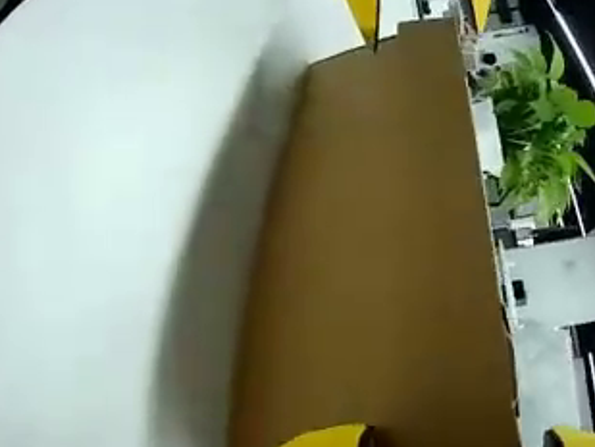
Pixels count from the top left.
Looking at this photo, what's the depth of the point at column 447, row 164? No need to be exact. 15 cm
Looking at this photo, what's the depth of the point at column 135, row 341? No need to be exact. 13 cm
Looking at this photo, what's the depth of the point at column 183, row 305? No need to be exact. 15 cm
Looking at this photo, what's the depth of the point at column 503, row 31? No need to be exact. 474 cm
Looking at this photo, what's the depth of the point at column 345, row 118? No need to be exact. 22 cm
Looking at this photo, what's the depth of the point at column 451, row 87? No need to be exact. 18 cm
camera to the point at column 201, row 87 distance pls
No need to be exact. 18 cm
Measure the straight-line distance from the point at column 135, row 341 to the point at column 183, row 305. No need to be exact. 3 cm
